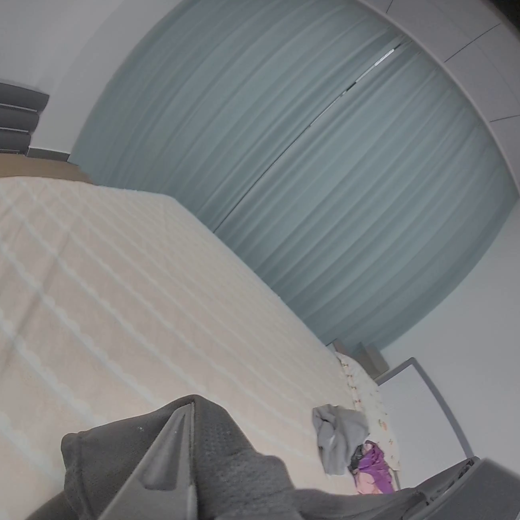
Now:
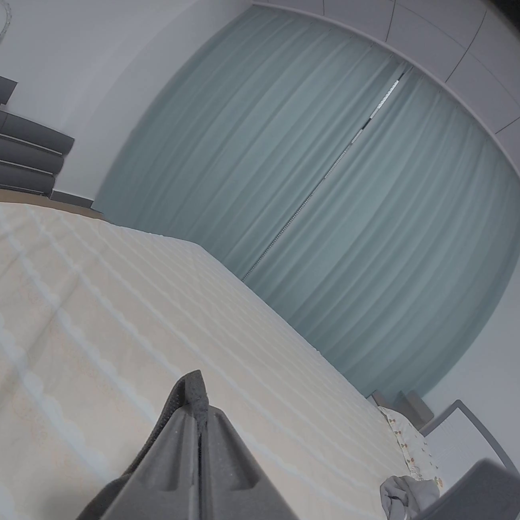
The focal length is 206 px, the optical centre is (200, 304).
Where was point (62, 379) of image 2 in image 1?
[67, 299]
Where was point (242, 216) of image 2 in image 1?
[217, 168]
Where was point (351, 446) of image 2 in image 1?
[289, 370]
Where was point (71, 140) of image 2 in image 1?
[46, 96]
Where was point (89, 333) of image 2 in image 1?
[80, 272]
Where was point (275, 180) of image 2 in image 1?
[251, 134]
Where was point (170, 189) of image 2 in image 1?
[147, 140]
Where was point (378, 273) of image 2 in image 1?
[345, 230]
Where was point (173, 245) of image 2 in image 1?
[146, 199]
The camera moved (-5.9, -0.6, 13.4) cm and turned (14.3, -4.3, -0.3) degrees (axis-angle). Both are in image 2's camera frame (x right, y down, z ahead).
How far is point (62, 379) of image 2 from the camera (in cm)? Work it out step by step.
Match in image 1: (67, 299)
Lens distortion: too large to triangulate
Estimated depth ≈ 16.6 cm
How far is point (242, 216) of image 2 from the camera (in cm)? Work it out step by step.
Match in image 1: (217, 168)
Lens distortion: too large to triangulate
Estimated depth ≈ 133.4 cm
